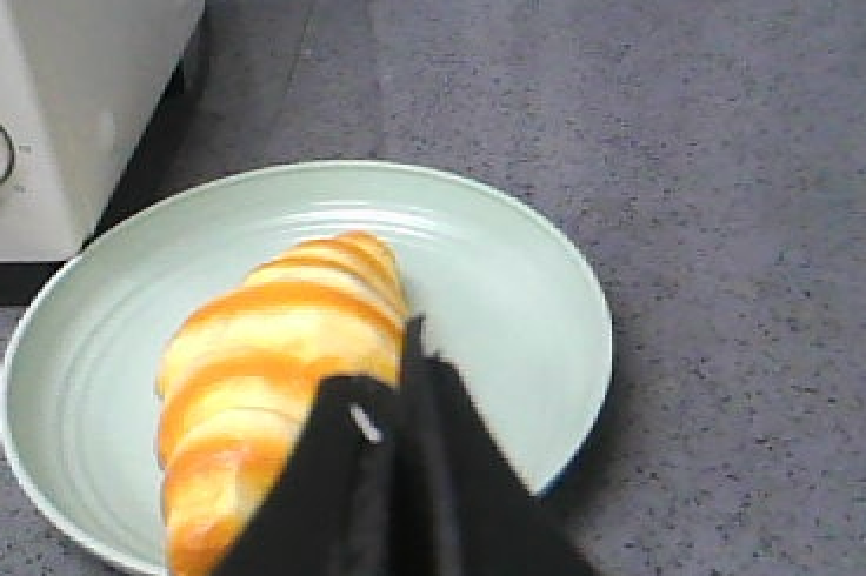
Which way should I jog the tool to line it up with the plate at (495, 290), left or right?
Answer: I'd say right.
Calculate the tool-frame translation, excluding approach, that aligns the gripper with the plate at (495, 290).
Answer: Move the gripper 4.0 cm right and 12.3 cm down.
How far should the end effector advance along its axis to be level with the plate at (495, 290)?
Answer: Estimated 27.0 cm.
